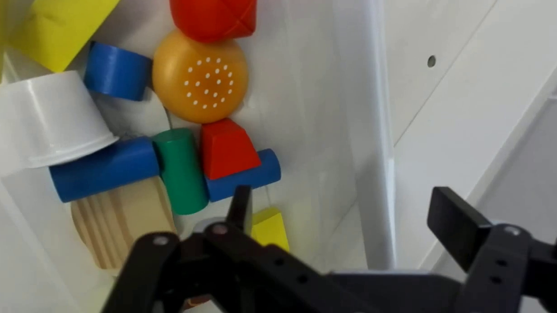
Question: Is point 336,249 nearer than 83 centimetres to the camera or not?
[A] Yes [B] No
Answer: [A]

Question: distance from camera to point 162,28?
[A] 98.1 centimetres [B] 47.7 centimetres [C] 23.1 centimetres [D] 11.2 centimetres
Answer: [C]

Question: Please give distance of point 336,249 from point 53,260.
[A] 7.3 centimetres [B] 27.9 centimetres [C] 54.6 centimetres [D] 14.2 centimetres
Answer: [B]

Question: Is point 205,73 at less than 56 centimetres from the camera?
[A] Yes [B] No
Answer: [A]

Question: Depth of point 420,24 minus depth of point 53,260?
[A] 11.1 centimetres [B] 7.7 centimetres
Answer: [A]

Question: How far away from the viewer does point 188,198 sit?
[A] 24.5 centimetres [B] 7.3 centimetres [C] 13.4 centimetres
Answer: [A]

